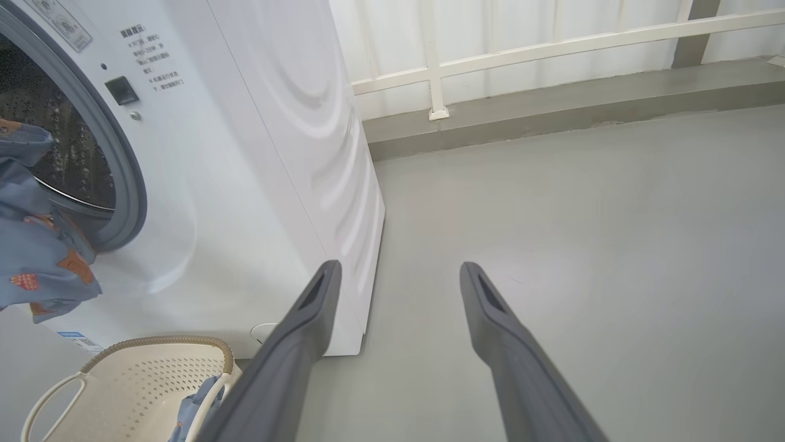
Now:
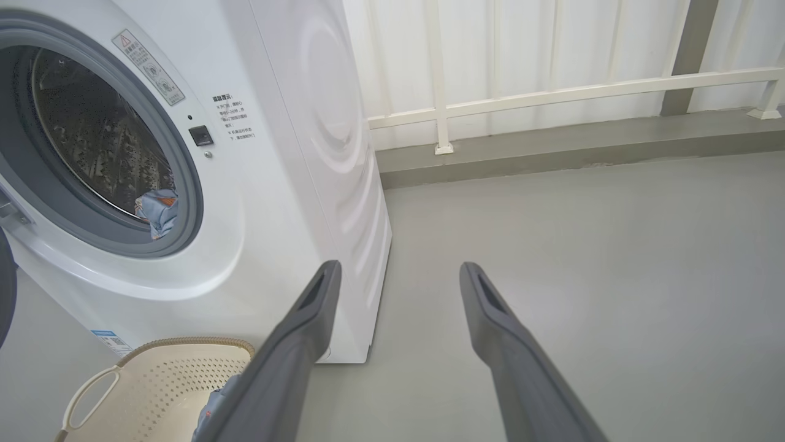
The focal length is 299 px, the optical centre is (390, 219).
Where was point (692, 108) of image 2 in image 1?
[706, 58]
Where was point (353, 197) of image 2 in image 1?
[334, 168]
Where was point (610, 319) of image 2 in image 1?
[631, 293]
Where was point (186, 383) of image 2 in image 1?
[164, 385]
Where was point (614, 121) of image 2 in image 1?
[623, 75]
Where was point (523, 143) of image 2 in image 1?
[525, 103]
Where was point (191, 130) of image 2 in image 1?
[109, 84]
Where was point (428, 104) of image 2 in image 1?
[420, 63]
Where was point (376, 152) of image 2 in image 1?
[364, 121]
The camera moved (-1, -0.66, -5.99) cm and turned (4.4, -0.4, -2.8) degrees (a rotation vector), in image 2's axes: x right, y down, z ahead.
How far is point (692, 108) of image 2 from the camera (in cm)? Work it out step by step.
Match in image 1: (706, 58)
Lens distortion: too large to triangulate
Estimated depth ≈ 80.4 cm
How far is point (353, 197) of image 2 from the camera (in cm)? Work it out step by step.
Match in image 1: (334, 168)
Lens distortion: small
With the camera's turn undone = (334, 168) rotated by (-4.4, 0.4, 2.8) degrees = (339, 189)
Disparity in x = 339 - 353 = -14 px
Pixels from centre = 339 - 390 = -51 px
Depth = (focal length × move right - pixels from centre × move ahead) / disparity = (299 × (-1) - (-51) × (-5.99)) / (-14) = (-299 - 305.49) / (-14) = -604.49 / (-14) = 43.2 cm
